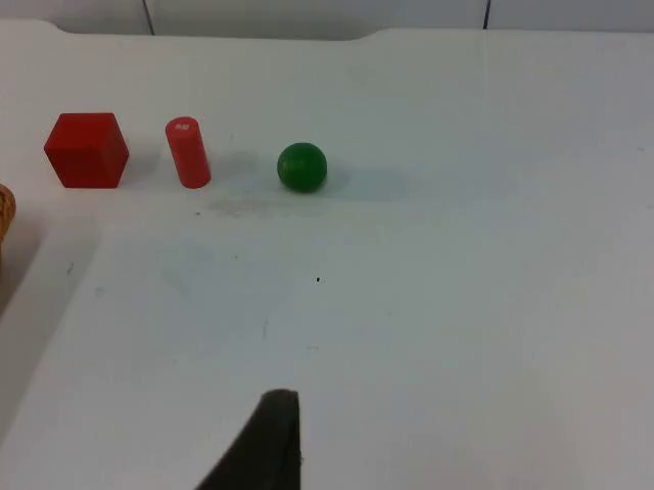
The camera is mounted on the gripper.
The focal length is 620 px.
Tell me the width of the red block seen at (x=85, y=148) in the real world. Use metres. Maybe 0.072 m.
